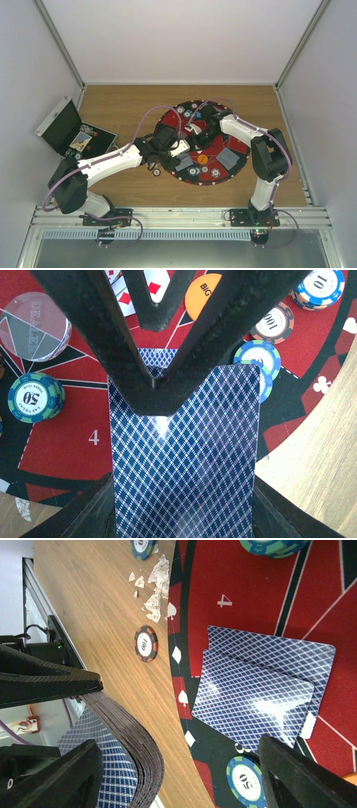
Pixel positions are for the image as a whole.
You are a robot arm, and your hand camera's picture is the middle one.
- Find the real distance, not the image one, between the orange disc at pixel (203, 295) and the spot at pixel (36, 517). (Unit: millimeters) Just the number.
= 245
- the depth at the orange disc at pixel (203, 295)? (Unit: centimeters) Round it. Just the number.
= 19
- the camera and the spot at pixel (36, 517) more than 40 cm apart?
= No.
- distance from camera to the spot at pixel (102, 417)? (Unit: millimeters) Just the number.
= 192
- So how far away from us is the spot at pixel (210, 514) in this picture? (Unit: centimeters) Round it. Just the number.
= 8
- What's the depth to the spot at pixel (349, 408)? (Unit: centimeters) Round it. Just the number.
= 19
